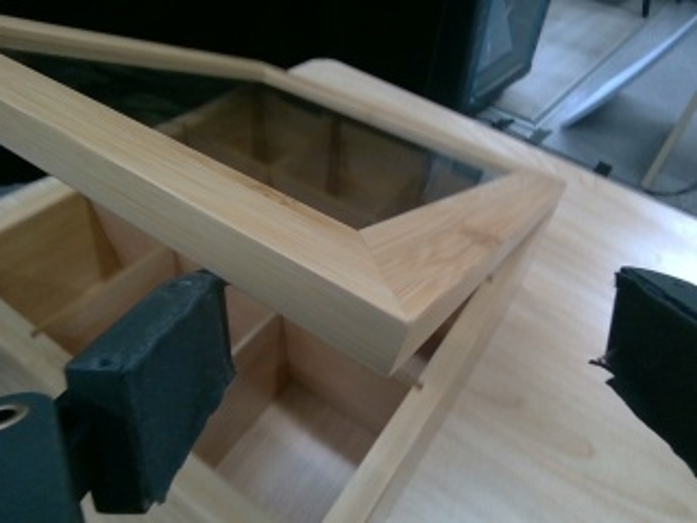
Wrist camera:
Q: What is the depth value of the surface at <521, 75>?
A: About 190.9 cm.
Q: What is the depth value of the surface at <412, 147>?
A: About 29.3 cm.
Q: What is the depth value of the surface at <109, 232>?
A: About 27.8 cm.
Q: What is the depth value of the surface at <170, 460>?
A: About 7.4 cm.
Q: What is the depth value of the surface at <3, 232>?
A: About 23.5 cm.
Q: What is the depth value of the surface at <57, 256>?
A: About 26.3 cm.
